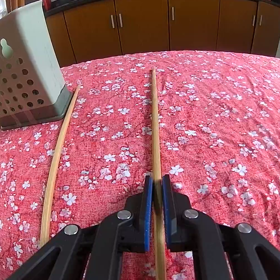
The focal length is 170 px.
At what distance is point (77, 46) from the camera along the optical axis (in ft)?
3.67

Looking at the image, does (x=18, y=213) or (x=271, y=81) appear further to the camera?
(x=271, y=81)

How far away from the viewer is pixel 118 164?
14.6cm

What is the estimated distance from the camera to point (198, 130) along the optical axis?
0.16m

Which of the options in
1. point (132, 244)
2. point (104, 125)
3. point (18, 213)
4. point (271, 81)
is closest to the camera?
point (132, 244)

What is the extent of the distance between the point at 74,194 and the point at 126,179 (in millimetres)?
47

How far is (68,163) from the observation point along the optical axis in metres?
0.15

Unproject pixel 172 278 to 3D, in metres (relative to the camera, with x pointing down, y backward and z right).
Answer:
(0.090, -0.083, 0.018)

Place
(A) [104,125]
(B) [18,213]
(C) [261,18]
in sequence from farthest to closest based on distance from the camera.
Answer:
(C) [261,18] → (A) [104,125] → (B) [18,213]

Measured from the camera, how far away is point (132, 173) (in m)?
0.14

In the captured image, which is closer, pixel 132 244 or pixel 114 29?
pixel 132 244

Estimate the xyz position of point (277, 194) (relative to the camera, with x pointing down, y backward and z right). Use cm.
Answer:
(4.6, -10.3, 11.1)

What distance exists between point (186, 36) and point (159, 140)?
4.294 ft

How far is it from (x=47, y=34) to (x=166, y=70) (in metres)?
0.18

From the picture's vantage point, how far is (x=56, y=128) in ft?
0.62

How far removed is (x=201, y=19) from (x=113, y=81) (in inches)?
49.06

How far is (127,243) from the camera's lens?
0.207 feet

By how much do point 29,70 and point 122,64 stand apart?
0.539 ft

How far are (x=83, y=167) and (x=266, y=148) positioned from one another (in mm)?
174

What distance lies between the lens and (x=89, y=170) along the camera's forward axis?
0.475 ft

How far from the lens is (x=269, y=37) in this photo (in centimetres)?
105.3

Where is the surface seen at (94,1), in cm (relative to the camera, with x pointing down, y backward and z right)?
(-94.8, -86.7, -34.8)

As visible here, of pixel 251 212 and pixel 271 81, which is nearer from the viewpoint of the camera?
pixel 251 212
